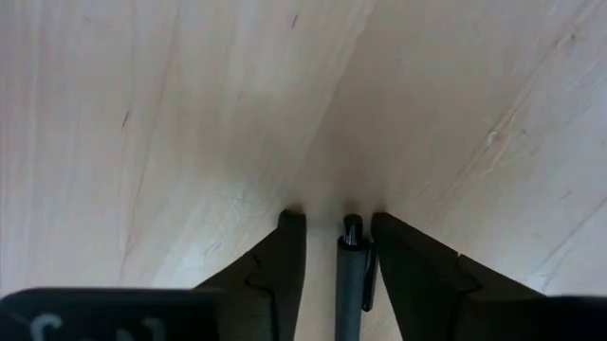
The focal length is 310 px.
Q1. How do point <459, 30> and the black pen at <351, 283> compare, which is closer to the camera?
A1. Point <459, 30>

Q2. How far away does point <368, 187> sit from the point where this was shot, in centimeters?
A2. About 9.2 cm

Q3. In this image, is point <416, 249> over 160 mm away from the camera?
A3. No

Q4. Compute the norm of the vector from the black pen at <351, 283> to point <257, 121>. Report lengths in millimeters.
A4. About 60 mm

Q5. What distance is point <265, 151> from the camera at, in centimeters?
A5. About 8.9 cm

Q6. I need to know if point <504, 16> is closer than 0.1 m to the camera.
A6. Yes

